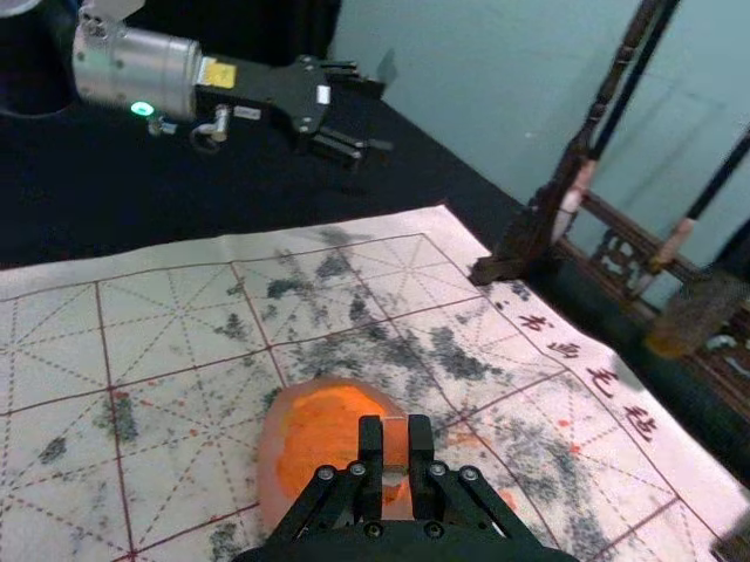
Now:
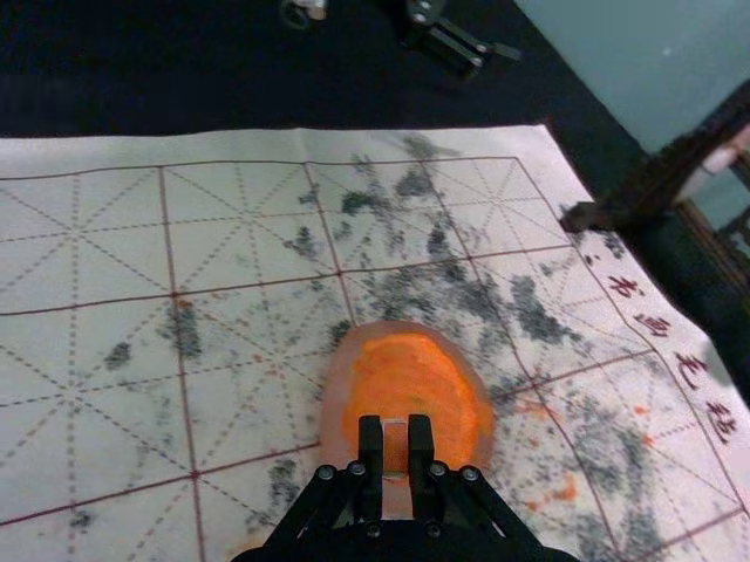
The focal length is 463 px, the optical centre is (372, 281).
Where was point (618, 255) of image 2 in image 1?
[525, 298]
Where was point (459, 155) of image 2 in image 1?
[371, 238]
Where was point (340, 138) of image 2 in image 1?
[262, 239]
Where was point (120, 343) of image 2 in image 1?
[55, 438]
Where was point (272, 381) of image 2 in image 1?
[209, 451]
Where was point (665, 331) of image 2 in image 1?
[575, 353]
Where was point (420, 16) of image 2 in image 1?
[304, 128]
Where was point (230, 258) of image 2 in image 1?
[164, 349]
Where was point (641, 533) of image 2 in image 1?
[586, 536]
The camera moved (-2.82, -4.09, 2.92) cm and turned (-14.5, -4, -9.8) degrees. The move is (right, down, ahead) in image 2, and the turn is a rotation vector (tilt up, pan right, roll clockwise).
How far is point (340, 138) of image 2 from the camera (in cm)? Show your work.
In image 1: (262, 239)
Lens distortion: small
With the camera's turn undone = (262, 239) rotated by (14.5, 4, 9.8) degrees = (309, 101)
Disparity in y = 101 − 138 = -37 px
Pixels from centre = 101 − 281 = -180 px
Depth = (focal length × move down − pixels from centre × move ahead) ÷ disparity = (463 × (-4.09) − (-180) × 2.92) ÷ (-37) = (-1893.67 − (-525.6)) ÷ (-37) = -1368.07 ÷ (-37) = 37.0 cm
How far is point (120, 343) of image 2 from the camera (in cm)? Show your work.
In image 1: (55, 438)
Lens distortion: small
With the camera's turn undone = (55, 438) rotated by (14.5, 4, 9.8) degrees = (100, 264)
Disparity in y = 264 − 343 = -79 px
Pixels from centre = 264 − 281 = -17 px
Depth = (focal length × move down − pixels from centre × move ahead) ÷ disparity = (463 × (-4.09) − (-17) × 2.92) ÷ (-79) = (-1893.67 − (-49.64)) ÷ (-79) = -1844.03 ÷ (-79) = 23.3 cm
